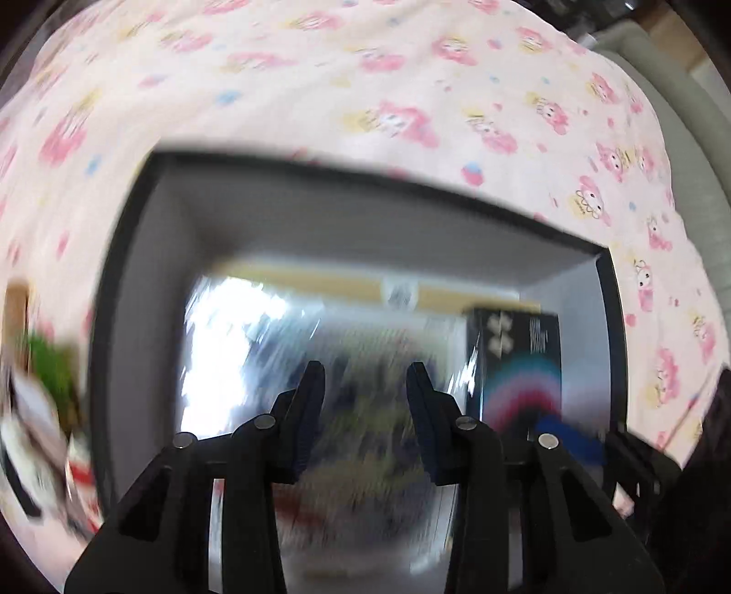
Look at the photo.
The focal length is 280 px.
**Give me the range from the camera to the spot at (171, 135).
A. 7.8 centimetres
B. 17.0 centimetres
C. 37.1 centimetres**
B

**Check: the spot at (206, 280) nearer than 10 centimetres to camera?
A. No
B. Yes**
A

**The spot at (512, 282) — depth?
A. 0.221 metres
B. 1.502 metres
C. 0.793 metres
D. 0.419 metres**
A

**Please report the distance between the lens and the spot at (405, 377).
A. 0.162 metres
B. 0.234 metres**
A

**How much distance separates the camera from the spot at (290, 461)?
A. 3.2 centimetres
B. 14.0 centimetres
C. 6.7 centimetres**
C

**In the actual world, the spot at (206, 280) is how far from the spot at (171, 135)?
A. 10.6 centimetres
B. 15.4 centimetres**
B

